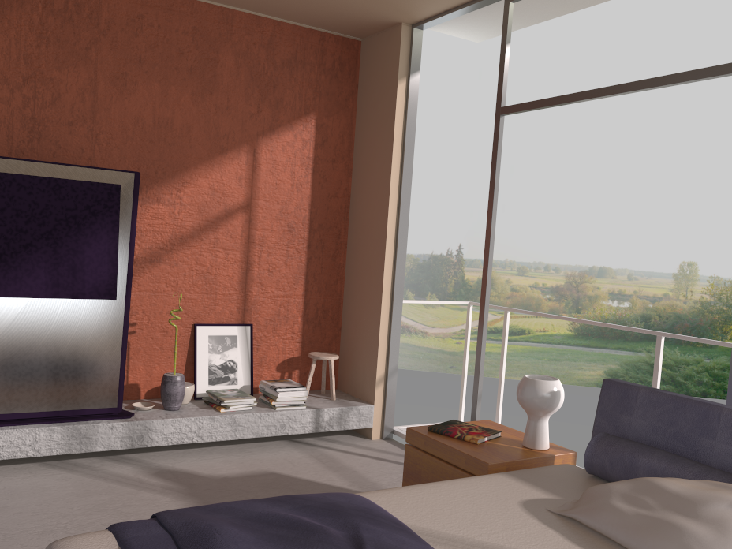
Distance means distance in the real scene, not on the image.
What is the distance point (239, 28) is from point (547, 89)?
17986 millimetres

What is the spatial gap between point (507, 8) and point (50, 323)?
3454 millimetres

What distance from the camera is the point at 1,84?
4.38 m

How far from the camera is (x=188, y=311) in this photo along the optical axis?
5.12 metres

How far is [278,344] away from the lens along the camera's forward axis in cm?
552

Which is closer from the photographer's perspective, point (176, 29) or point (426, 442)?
point (426, 442)

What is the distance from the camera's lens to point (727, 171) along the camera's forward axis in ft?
68.6

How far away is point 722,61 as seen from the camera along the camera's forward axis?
68.4 feet

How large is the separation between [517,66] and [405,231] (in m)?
17.9

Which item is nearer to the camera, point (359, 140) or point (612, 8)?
point (359, 140)

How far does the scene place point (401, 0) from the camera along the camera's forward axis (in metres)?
4.78

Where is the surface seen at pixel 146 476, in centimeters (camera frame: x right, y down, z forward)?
(-133, 122, 419)

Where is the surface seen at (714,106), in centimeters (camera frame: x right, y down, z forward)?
(1027, -496, 2090)

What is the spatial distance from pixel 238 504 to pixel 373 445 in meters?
3.01

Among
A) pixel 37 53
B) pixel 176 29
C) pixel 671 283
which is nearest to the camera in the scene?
pixel 37 53

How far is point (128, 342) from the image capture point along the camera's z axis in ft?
16.1

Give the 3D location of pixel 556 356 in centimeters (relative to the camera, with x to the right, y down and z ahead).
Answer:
(589, 255, 2171)

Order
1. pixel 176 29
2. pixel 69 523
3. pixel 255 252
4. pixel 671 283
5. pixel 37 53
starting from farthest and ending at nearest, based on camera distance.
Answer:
pixel 671 283 → pixel 255 252 → pixel 176 29 → pixel 37 53 → pixel 69 523

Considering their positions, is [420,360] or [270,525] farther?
[420,360]

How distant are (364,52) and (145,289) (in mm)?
2561

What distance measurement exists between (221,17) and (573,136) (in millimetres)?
18083

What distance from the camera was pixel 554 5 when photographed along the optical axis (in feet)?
15.4

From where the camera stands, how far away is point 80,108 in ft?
15.2
